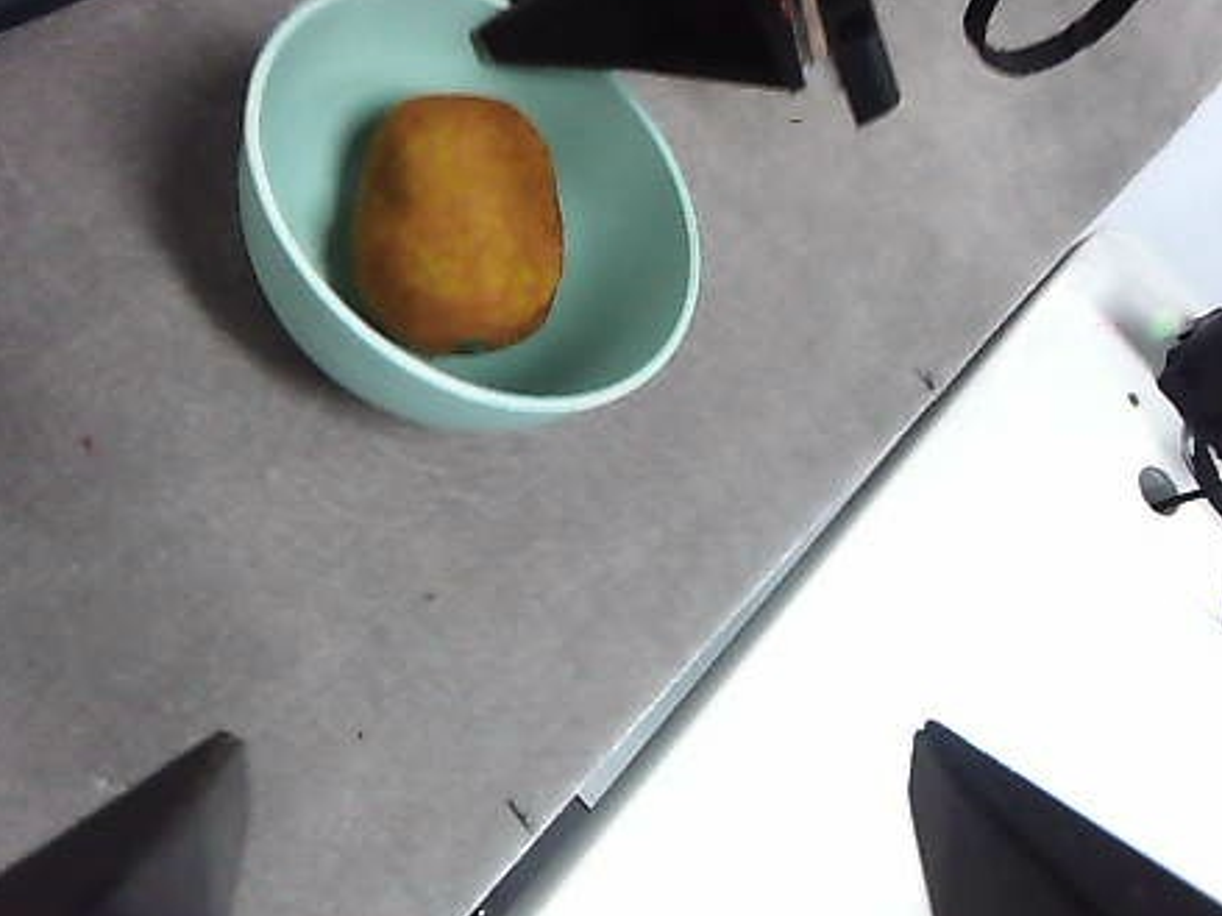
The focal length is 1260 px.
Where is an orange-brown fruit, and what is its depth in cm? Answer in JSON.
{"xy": [457, 218], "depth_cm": 31.7}
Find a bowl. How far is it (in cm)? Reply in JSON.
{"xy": [619, 263], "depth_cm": 35.2}
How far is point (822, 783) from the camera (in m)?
0.37
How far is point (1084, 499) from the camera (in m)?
0.46
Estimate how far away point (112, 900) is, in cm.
9.3
